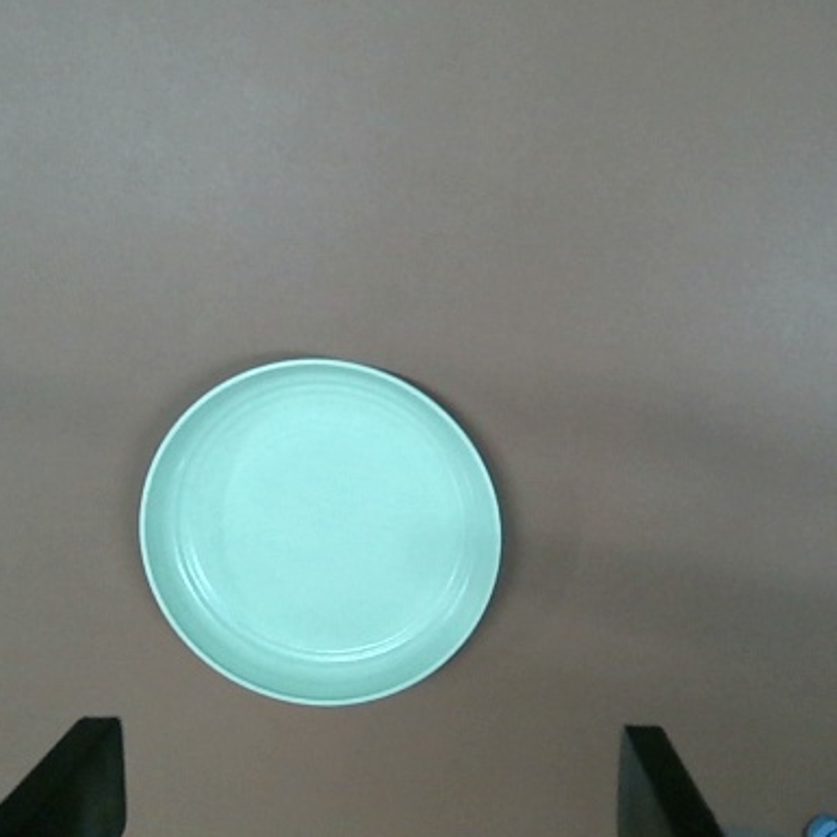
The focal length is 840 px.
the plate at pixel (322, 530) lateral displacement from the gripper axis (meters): 0.051 to the left
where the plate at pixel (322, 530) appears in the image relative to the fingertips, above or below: above
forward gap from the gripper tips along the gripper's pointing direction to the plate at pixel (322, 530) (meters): 0.319
